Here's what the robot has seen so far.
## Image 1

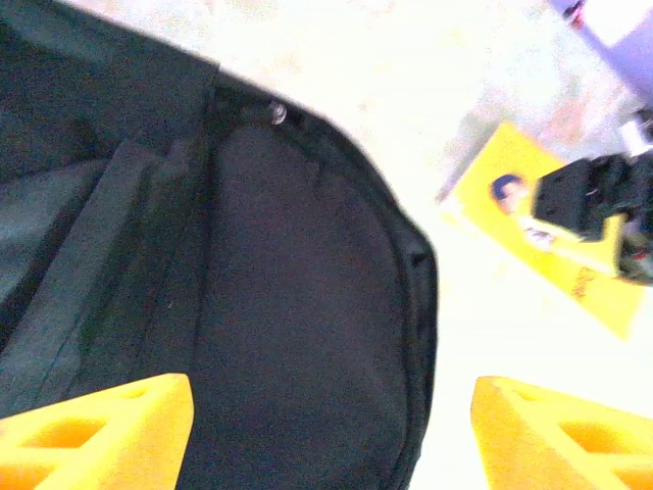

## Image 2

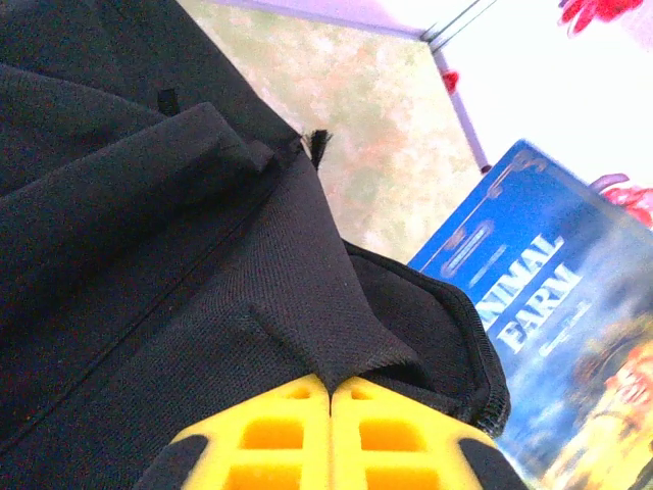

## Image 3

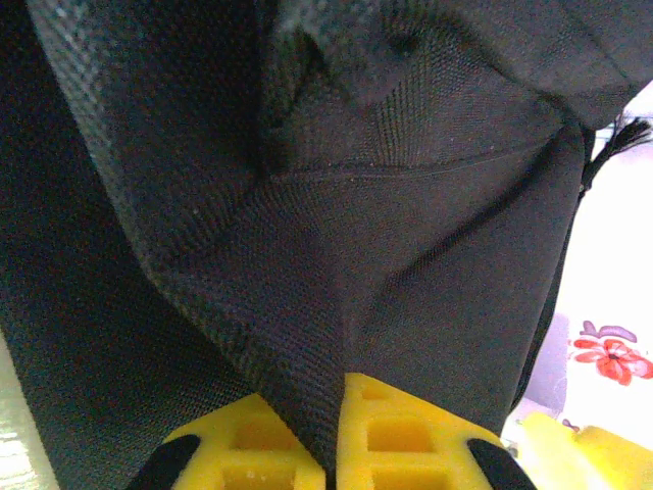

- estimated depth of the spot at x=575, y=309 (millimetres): 655
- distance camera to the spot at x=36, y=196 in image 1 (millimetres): 222
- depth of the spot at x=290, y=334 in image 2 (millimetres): 95
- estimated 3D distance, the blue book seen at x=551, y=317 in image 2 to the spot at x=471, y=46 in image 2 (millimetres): 569
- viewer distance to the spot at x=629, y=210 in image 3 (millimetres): 643
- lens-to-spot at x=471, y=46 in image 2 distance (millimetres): 643
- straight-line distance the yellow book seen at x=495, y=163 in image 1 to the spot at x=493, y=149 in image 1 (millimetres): 17
